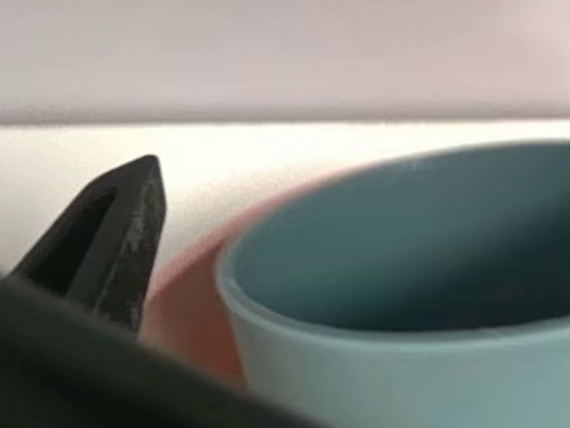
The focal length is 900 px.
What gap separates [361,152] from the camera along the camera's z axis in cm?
25.8

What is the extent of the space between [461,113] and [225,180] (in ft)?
0.23

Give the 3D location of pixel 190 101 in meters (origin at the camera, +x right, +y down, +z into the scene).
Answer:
(-0.026, -0.032, 0.263)

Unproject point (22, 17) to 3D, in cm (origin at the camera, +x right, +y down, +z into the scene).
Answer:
(-6.6, -5.0, 23.7)

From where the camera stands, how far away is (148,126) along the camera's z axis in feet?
0.89

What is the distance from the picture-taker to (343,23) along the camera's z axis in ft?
0.75

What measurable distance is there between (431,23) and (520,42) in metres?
0.03

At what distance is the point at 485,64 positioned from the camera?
0.781ft

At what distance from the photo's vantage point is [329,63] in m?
0.24

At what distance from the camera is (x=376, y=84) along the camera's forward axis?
0.25 metres

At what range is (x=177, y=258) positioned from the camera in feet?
0.80

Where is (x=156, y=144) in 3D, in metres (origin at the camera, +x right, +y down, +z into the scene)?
(-0.036, -0.020, 0.267)

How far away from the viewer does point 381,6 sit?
22.2 centimetres

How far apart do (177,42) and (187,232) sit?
5.1 cm

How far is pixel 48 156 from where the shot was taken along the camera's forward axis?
0.27 metres
